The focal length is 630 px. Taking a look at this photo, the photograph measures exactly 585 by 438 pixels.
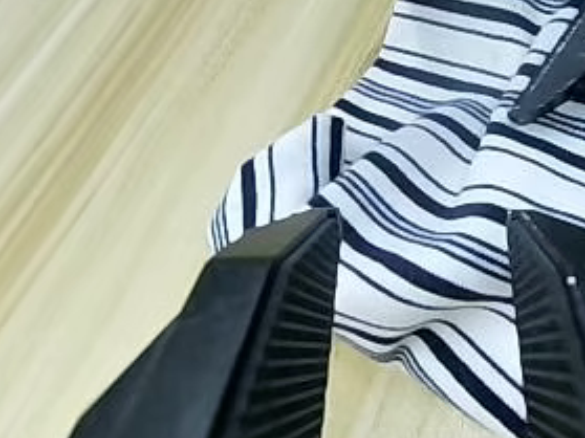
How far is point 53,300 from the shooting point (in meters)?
0.263

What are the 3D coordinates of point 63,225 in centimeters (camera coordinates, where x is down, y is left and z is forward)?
(0.2, 9.0, 29.0)

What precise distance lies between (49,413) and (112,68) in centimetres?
18.2

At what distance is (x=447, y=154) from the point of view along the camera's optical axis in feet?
0.534

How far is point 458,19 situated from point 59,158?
20.7cm

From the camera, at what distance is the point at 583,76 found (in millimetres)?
116

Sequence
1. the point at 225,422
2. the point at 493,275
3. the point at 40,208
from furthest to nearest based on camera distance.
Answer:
the point at 40,208
the point at 493,275
the point at 225,422

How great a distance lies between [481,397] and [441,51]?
110 millimetres

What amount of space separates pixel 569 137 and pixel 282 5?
0.180m

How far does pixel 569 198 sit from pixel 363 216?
0.050 metres

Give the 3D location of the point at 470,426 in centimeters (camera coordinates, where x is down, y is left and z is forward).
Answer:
(4.6, -3.8, 13.5)

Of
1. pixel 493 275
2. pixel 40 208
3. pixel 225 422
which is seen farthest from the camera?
pixel 40 208

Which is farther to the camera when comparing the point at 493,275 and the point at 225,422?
the point at 493,275

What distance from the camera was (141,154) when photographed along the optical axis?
287 millimetres

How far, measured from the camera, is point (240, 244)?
84mm

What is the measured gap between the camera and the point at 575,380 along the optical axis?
2.32 inches

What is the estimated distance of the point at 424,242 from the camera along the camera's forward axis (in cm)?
14.5

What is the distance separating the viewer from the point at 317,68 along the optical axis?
247 mm

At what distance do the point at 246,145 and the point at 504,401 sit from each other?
14.7cm

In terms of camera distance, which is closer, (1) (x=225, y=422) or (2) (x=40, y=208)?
(1) (x=225, y=422)

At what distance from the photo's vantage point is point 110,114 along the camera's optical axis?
32.2cm

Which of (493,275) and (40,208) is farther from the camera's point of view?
(40,208)

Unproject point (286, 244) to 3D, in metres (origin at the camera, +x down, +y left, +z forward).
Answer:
(0.003, 0.001, 0.081)
